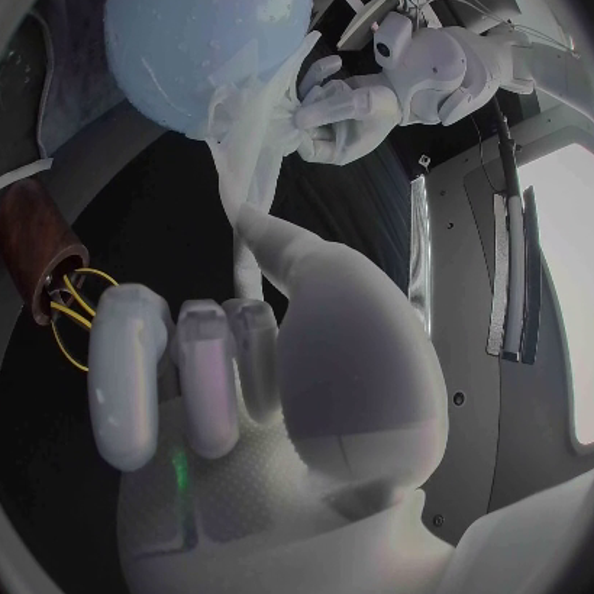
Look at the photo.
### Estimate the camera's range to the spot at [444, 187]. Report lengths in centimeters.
about 196 cm

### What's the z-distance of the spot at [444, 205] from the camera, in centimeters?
about 187 cm

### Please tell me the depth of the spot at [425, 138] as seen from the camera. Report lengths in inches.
about 79 in

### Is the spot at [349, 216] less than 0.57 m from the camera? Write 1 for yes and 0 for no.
0

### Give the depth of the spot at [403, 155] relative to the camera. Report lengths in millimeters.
about 2291 mm

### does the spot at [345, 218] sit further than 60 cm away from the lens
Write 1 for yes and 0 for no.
1

